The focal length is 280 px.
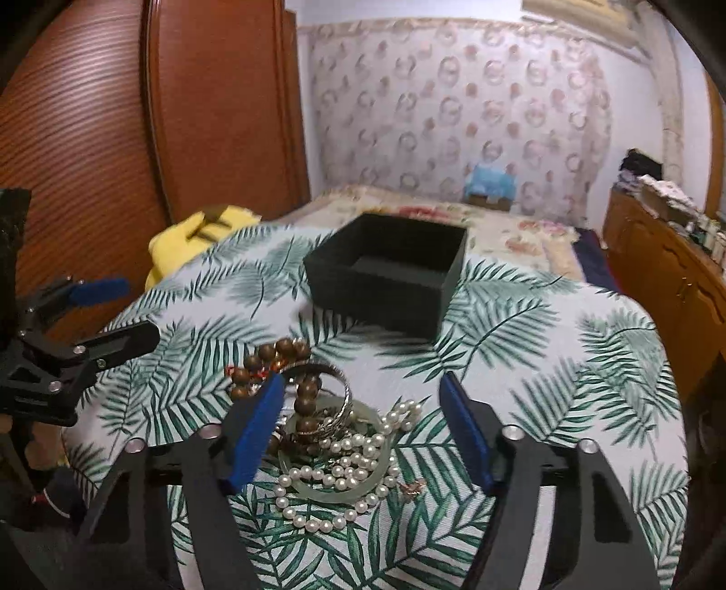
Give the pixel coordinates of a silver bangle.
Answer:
(331, 386)

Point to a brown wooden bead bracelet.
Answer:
[272,359]

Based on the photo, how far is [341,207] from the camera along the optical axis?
4.112 feet

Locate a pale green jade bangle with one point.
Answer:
[336, 488]

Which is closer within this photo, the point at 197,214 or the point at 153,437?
the point at 153,437

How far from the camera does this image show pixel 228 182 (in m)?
0.943

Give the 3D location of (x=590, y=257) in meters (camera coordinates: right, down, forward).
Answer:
(0.968, -0.208, 0.875)

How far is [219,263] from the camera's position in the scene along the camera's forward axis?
377 mm

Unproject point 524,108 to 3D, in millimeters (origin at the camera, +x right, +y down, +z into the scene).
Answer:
(1121, -1356, 1312)

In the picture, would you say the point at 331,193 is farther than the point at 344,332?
Yes

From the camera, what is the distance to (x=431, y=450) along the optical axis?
0.158 metres

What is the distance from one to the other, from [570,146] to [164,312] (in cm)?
226.0

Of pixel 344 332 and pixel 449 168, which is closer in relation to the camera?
pixel 344 332

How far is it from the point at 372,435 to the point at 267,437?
0.305ft

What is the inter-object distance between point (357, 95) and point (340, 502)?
2.321 metres

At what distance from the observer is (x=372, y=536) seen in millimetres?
117

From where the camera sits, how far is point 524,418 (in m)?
0.164

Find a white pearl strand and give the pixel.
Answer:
(313, 526)

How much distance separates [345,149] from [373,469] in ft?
7.616

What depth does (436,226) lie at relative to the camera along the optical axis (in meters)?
0.293

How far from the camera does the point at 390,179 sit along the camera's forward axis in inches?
80.23
